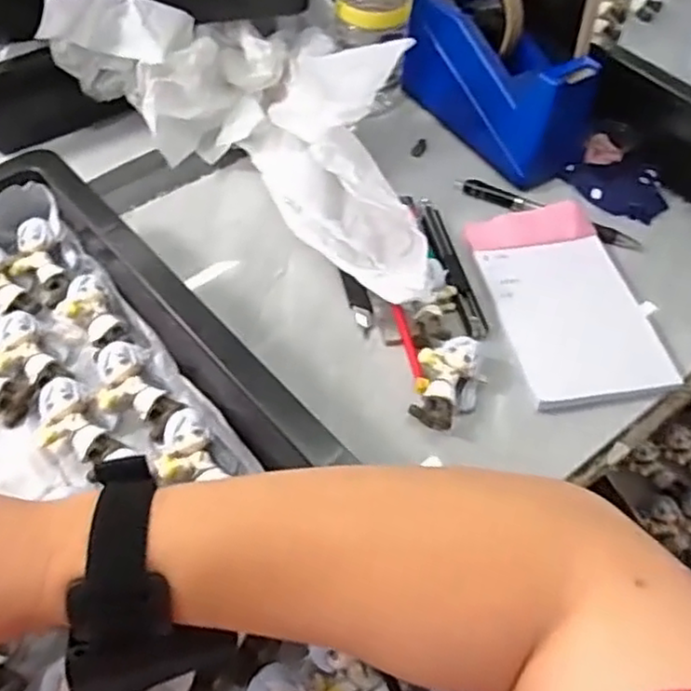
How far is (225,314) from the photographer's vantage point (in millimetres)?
469

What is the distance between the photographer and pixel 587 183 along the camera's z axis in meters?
0.547

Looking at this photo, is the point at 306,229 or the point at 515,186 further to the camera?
the point at 515,186

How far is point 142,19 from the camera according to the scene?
1.521 ft

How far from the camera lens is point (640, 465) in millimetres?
690

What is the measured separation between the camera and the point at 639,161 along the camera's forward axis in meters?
0.548

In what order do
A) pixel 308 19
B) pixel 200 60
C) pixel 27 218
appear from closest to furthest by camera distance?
pixel 27 218, pixel 200 60, pixel 308 19

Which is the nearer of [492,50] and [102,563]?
[102,563]

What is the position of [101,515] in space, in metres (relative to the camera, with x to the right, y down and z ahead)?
(-0.091, 0.062, 0.250)

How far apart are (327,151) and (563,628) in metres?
0.325

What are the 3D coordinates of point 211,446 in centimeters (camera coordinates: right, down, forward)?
(-7.4, 5.4, 37.0)

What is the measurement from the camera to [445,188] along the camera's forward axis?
54.5 cm

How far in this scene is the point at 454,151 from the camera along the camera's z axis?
57.2cm

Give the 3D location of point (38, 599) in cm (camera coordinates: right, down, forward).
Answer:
(-10.6, 8.6, 23.3)

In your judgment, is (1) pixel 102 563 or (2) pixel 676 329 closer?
(1) pixel 102 563

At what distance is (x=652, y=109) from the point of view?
52.3 centimetres

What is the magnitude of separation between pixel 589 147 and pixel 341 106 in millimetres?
225

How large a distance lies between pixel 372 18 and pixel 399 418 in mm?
329

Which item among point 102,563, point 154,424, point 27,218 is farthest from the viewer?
point 27,218

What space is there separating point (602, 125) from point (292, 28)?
0.278 metres

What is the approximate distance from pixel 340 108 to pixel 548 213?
0.575ft

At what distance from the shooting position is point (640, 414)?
0.447m

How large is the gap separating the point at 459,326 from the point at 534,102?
184 millimetres
